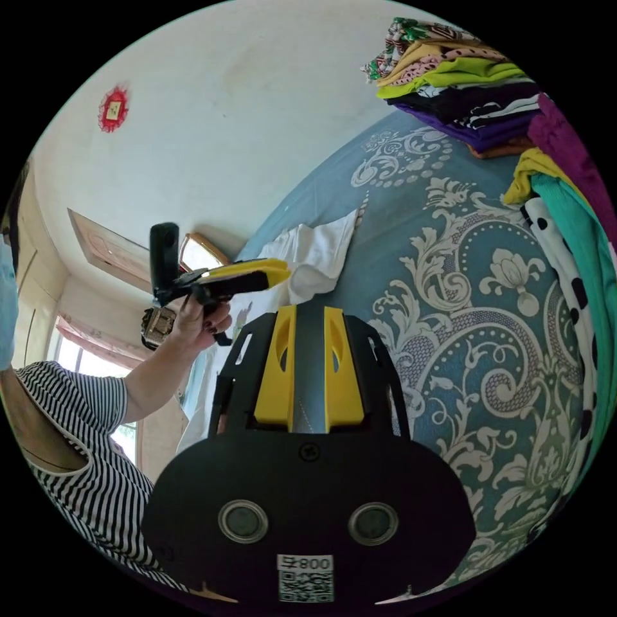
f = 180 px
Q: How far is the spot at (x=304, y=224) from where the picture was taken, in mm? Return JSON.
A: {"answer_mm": 483}
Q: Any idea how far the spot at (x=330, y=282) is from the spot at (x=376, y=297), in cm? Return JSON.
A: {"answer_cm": 8.9}
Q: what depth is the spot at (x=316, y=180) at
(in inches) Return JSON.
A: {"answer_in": 23.5}
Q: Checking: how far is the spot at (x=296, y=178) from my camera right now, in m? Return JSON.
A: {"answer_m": 0.736}
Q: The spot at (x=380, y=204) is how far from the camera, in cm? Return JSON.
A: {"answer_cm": 28.9}
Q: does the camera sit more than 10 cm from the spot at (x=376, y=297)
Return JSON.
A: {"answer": true}
